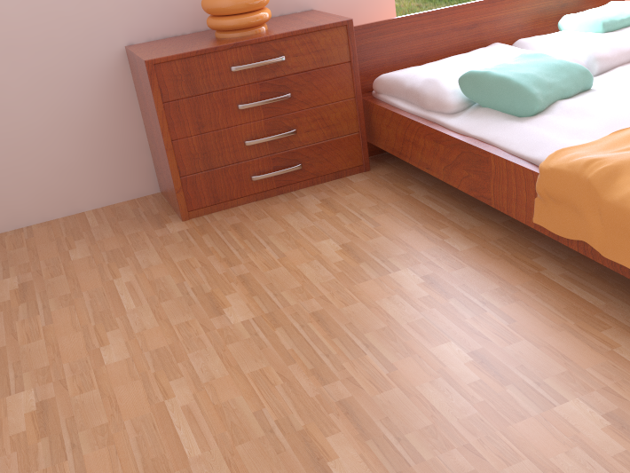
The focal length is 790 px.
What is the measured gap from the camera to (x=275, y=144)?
10.2 ft

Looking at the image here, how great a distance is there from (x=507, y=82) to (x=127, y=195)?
1651mm

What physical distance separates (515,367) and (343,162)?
1559 millimetres

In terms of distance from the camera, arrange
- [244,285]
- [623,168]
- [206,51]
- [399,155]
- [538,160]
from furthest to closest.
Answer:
[399,155]
[206,51]
[244,285]
[538,160]
[623,168]

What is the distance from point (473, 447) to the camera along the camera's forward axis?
1636 millimetres

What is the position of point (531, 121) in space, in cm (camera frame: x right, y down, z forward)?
(71, -38, 258)

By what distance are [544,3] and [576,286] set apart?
6.00 ft

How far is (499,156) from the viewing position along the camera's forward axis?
2.43 m

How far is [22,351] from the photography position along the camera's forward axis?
2.31 m

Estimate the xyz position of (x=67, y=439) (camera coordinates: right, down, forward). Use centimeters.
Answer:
(-59, 48, 188)

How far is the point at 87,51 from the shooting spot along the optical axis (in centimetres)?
314

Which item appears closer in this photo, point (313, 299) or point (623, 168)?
point (623, 168)

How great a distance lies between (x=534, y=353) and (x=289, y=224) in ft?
3.97

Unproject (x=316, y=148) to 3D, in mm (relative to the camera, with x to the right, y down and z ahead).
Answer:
(6, -353, 3191)

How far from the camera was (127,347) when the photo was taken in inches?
88.2

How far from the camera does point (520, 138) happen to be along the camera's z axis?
97.0 inches

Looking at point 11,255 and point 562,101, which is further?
point 11,255

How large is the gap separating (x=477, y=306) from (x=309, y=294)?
516 millimetres

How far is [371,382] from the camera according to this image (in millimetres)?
1908

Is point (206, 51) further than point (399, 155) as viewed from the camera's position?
No

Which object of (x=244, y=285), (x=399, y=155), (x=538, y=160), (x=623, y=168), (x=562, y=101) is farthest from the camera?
(x=399, y=155)

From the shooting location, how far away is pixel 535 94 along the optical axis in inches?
103

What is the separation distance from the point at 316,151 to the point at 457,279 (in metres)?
1.08
